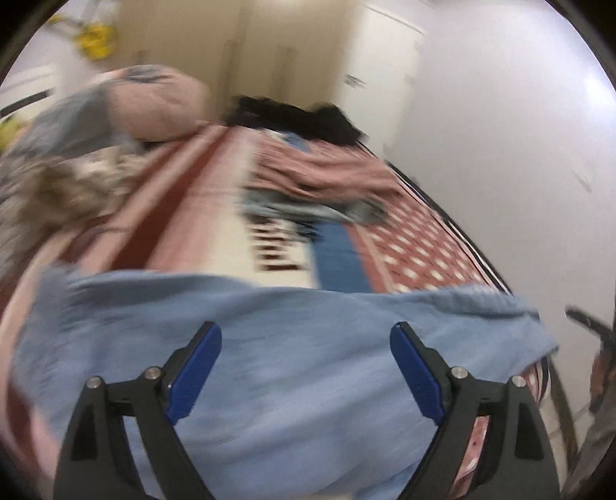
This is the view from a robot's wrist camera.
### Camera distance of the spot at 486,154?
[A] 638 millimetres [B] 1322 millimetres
[B] 1322 millimetres

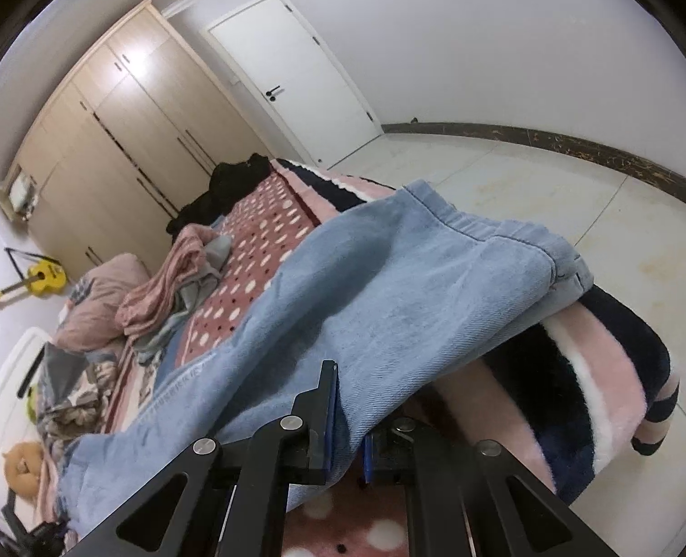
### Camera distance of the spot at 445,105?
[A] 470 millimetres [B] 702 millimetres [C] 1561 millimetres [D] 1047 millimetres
[C] 1561 millimetres

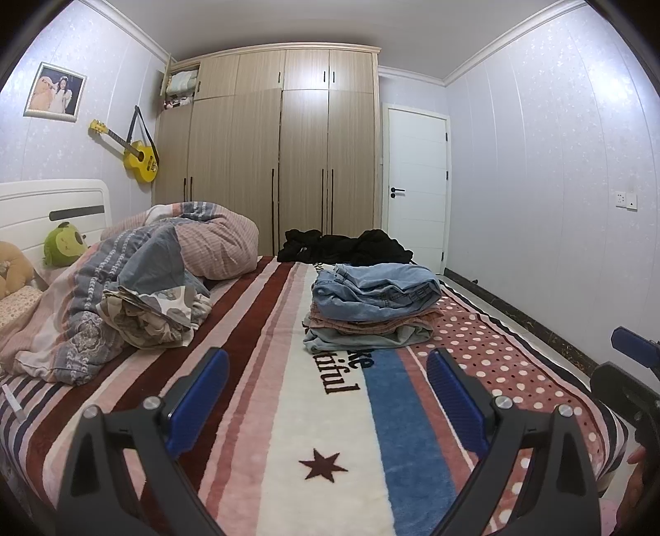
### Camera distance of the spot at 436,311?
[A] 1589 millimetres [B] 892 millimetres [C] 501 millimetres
[C] 501 millimetres

